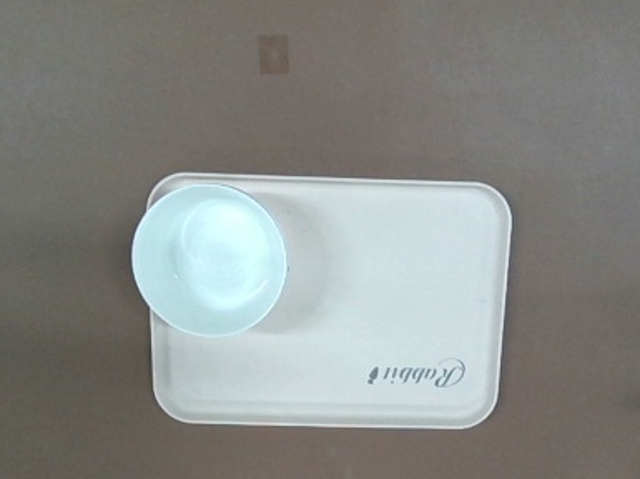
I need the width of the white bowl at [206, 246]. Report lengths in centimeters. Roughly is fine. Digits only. 12
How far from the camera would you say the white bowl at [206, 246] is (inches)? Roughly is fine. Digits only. 21
